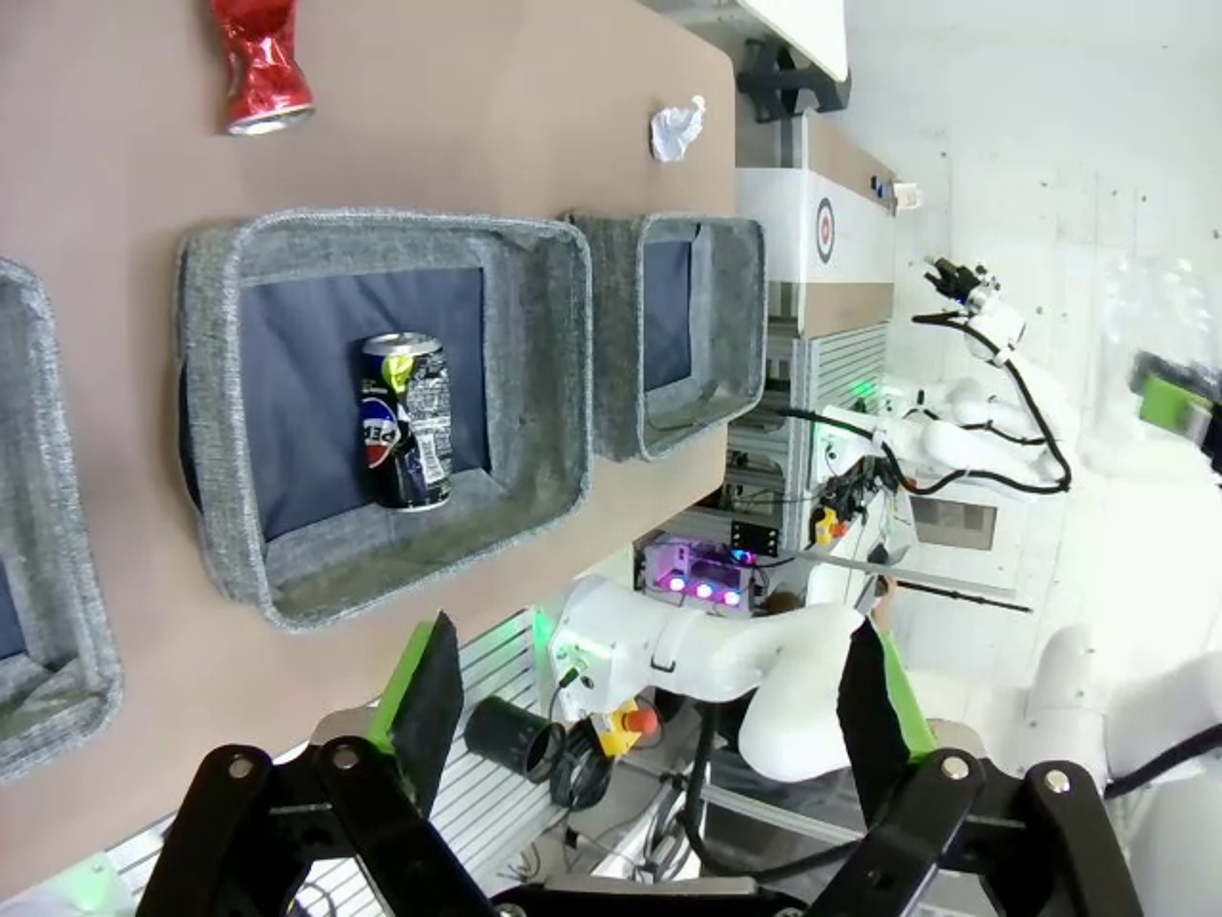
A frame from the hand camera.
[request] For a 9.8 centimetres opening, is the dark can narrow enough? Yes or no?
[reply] Yes
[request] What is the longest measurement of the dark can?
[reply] Around 11.5 centimetres
